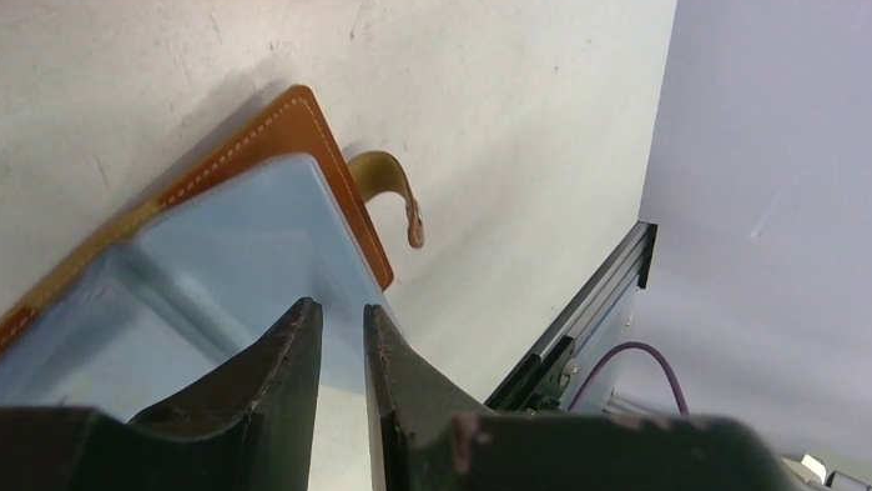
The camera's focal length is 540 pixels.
### Estimate the distance from the camera to the brown leather wallet.
[A] 0.19 m
[B] 0.09 m
[C] 0.38 m
[D] 0.77 m
[A] 0.19 m

### How much left-right adjustment before the fingers are lined up with the brown leather wallet?
[A] 0.02 m right
[B] 0.02 m left
[B] 0.02 m left

